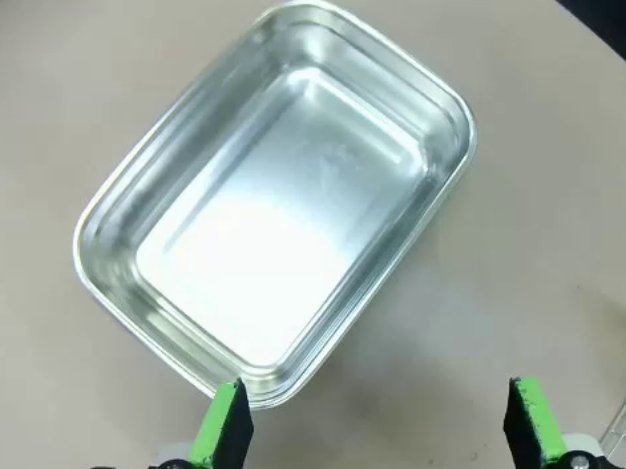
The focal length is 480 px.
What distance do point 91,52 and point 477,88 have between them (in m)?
0.26

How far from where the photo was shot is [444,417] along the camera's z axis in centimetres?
24.9

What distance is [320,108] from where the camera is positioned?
276 millimetres

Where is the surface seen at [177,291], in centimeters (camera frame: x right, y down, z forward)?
(-7.4, 3.1, 25.4)

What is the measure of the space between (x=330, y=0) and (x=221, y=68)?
116 mm

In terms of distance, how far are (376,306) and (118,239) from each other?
14.3cm

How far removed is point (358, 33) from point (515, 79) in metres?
0.13

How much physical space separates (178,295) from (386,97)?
157 mm

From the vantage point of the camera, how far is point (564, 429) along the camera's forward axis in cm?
24.9

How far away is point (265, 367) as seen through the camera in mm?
247

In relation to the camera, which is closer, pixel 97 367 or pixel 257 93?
pixel 97 367

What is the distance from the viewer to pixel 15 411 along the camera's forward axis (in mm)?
239

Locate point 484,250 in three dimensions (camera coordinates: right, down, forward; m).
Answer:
(0.100, 0.009, 0.268)

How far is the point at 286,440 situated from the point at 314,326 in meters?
0.07

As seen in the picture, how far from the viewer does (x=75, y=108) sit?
27.4cm

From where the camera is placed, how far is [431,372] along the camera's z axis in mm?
254

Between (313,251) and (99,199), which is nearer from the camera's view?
(99,199)

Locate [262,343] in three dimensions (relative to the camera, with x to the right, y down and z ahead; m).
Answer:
(-0.027, 0.058, 0.250)

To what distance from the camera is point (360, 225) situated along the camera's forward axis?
0.872ft

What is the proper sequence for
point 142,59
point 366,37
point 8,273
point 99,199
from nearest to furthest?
point 99,199 < point 366,37 < point 8,273 < point 142,59

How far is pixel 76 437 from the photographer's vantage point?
23.9 centimetres

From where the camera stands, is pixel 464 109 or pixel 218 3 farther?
pixel 218 3

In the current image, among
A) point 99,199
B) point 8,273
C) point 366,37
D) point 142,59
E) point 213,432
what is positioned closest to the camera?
point 213,432
